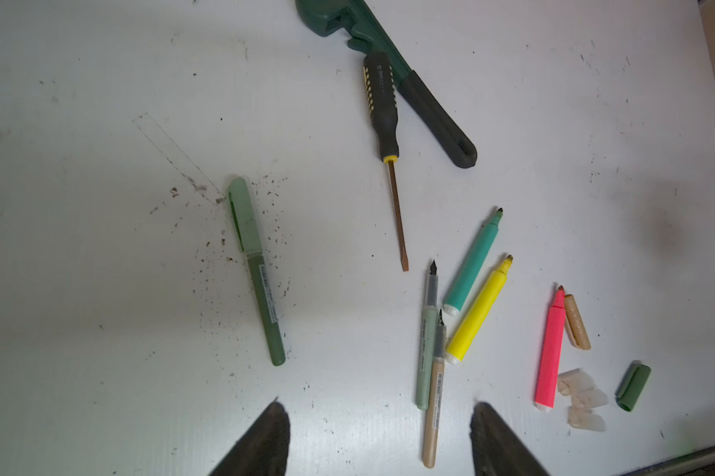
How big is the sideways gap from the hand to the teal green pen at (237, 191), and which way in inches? 4.3 in left.
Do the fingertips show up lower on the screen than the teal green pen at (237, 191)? Yes.
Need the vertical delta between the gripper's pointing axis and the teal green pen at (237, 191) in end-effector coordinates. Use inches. 1.2 in up.
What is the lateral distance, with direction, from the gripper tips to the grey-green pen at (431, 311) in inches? 1.9 in right.
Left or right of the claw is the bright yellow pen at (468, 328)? Right.
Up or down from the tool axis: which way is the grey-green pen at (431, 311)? Down.
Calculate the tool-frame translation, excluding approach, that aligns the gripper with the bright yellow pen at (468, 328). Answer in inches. 3.3 in right / 3.4 in down.
